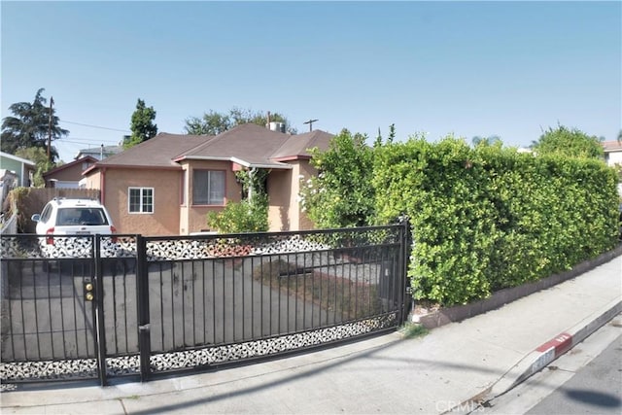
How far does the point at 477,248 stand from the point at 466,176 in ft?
3.65

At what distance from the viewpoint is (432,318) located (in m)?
5.86

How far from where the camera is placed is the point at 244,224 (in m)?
12.9

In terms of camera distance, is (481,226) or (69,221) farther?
(69,221)

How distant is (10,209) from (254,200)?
421 inches

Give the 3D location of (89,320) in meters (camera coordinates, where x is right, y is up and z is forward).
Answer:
(-2.19, -1.12, 4.05)

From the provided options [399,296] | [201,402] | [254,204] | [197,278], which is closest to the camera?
[201,402]

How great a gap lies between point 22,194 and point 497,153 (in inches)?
748

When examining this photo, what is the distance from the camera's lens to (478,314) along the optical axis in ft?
21.5

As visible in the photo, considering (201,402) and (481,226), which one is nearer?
(201,402)

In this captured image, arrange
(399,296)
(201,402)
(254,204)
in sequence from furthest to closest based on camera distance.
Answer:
(254,204) → (399,296) → (201,402)

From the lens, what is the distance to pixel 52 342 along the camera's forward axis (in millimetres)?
3816

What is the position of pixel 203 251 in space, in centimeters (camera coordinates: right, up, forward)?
(-112, -46, 427)

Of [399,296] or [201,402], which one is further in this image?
[399,296]

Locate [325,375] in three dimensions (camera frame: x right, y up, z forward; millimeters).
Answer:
(147, -1759, 4277)

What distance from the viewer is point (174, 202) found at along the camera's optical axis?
16266mm

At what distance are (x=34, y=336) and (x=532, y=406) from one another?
4882 millimetres

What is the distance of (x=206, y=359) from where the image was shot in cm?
425

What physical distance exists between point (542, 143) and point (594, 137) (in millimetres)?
2467

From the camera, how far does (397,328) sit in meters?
5.68

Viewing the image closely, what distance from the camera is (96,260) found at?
12.3 ft

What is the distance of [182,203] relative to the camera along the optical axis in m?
16.2

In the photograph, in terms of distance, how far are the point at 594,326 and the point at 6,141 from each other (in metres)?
72.3
